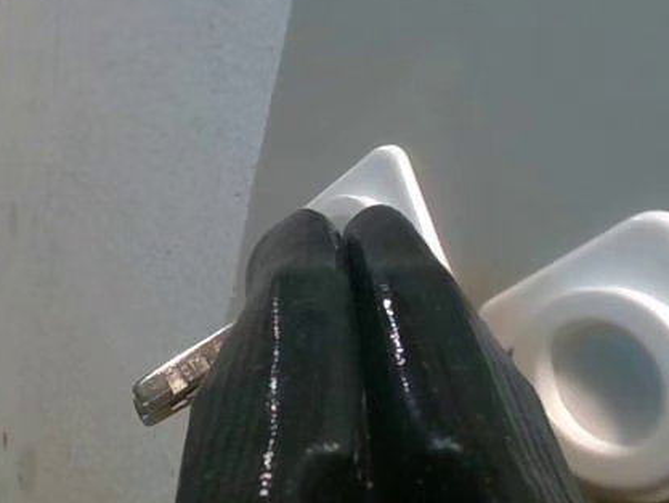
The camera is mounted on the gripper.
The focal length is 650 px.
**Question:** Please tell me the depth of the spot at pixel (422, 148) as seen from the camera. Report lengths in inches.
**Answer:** 5.3 inches

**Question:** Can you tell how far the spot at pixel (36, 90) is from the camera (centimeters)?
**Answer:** 34.5 centimeters

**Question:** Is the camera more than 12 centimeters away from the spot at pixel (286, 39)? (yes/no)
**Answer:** Yes

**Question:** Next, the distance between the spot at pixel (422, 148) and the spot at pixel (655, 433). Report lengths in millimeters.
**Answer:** 67 millimeters

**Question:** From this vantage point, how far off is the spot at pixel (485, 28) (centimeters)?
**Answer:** 12.4 centimeters

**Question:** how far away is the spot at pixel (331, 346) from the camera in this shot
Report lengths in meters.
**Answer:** 0.065 meters

